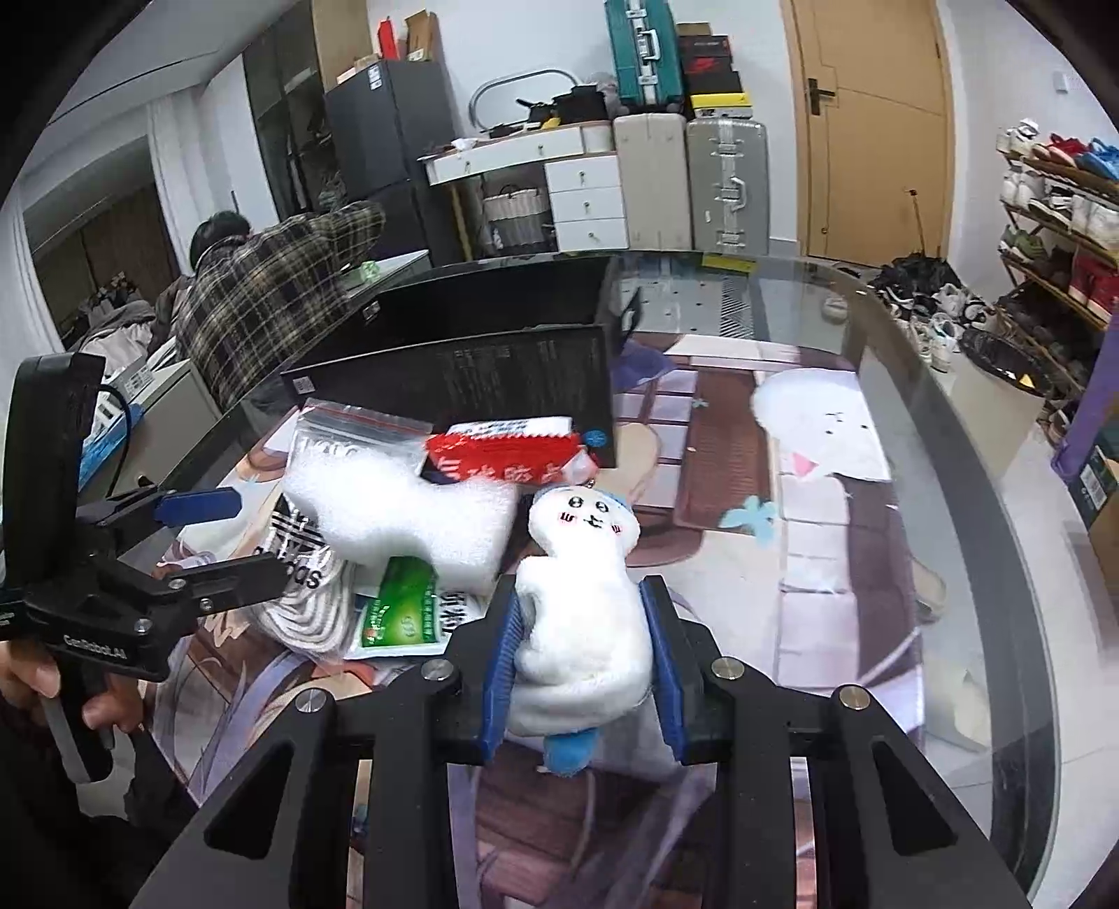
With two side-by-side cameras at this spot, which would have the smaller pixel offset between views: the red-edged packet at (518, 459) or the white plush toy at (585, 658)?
the red-edged packet
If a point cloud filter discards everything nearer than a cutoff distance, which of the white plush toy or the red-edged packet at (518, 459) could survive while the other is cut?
the red-edged packet
